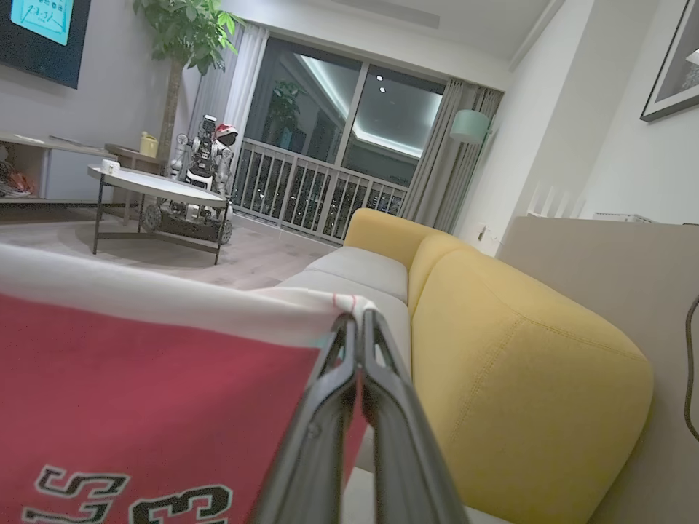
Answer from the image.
Input: I'd like the distance from the camera to pixel (202, 249).
A. 2.73 m
B. 4.53 m
Output: A
Input: Seen from the camera, which is farther off, pixel (264, 273) or pixel (296, 260)?
A. pixel (296, 260)
B. pixel (264, 273)
Output: A
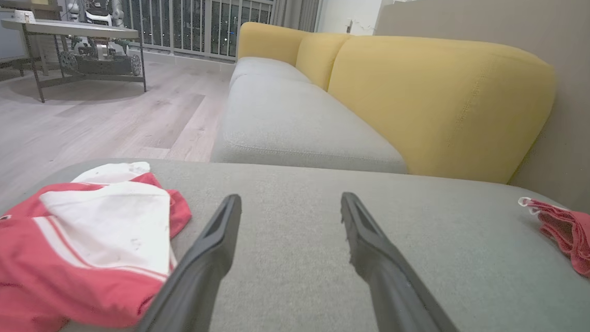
Input: I'd like the distance from the camera to pixel (120, 71).
A. 4.33 m
B. 2.43 m
C. 0.76 m
D. 1.36 m
Output: B
Input: Seen from the camera, which is farther off, pixel (552, 207) or pixel (210, 245)?
A. pixel (210, 245)
B. pixel (552, 207)
Output: B
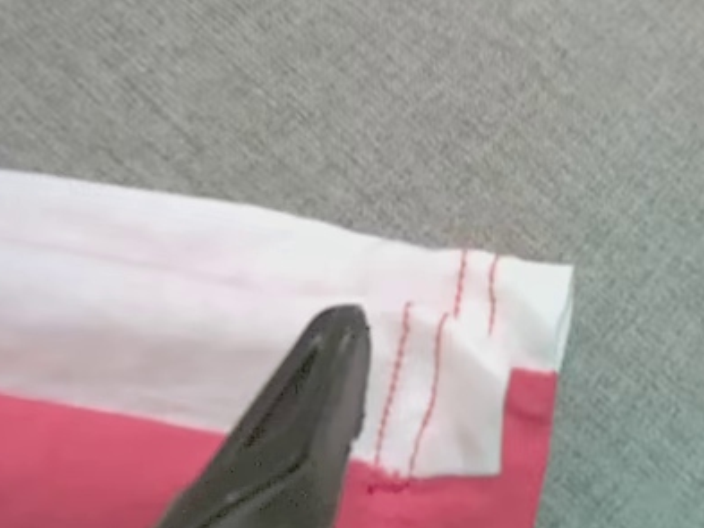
Input: I'd like the distance from the camera to pixel (230, 70).
A. 0.19 m
B. 0.12 m
C. 0.28 m
D. 0.08 m
Output: A
Input: Seen from the camera, which is farther off, pixel (475, 181) or pixel (604, 412)?
A. pixel (475, 181)
B. pixel (604, 412)
Output: A
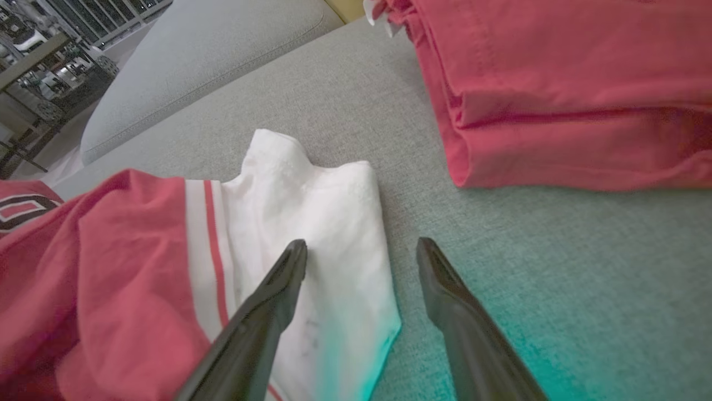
Input: I'd like the distance from the camera to pixel (99, 91).
A. 2.04 m
B. 1.45 m
C. 1.04 m
Output: A
Input: Seen from the camera, which is farther off, pixel (58, 319) or pixel (260, 48)?
A. pixel (260, 48)
B. pixel (58, 319)
Output: A
